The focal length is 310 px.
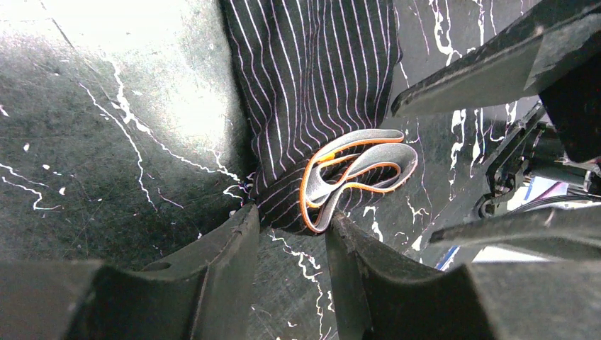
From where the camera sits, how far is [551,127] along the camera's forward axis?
35.8 cm

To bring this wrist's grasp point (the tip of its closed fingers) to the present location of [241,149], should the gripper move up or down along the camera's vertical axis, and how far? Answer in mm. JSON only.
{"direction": "up", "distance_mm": 28}

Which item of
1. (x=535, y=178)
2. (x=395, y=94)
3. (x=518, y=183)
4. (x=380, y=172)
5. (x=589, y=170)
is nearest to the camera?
(x=380, y=172)

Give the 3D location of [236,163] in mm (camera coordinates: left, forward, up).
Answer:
(27, 139, 4)

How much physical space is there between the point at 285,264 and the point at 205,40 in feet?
0.40

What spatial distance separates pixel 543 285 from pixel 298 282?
0.16 m

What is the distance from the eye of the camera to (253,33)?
0.404 ft

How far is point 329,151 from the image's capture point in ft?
0.43

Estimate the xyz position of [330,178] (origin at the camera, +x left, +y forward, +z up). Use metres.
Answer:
(-0.015, 0.133, -0.003)

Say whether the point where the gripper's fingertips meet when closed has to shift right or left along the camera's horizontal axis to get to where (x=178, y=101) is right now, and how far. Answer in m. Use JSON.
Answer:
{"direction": "left", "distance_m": 0.042}

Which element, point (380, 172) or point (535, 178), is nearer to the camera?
point (380, 172)

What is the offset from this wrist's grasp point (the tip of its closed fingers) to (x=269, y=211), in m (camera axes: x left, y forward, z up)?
(0.009, -0.015, 0.001)

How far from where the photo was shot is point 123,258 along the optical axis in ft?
0.39

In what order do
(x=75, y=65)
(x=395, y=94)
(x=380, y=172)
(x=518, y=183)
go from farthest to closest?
(x=518, y=183) > (x=395, y=94) > (x=380, y=172) > (x=75, y=65)

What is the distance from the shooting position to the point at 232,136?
134 mm

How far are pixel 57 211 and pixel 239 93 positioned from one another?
79mm

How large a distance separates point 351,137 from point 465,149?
0.627 feet

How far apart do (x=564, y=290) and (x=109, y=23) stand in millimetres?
126

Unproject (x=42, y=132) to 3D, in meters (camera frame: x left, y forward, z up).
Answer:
(0.079, 0.094, 0.013)

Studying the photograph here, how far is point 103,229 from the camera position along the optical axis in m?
0.11

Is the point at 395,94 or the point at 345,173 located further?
the point at 395,94

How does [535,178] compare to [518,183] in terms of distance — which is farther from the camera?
[535,178]

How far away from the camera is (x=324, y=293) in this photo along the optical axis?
0.670 ft

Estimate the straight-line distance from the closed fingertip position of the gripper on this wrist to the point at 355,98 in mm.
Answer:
68

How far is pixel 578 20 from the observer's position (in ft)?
0.32

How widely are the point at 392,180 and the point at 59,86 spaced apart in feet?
0.47

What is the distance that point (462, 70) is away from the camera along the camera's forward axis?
0.12 meters
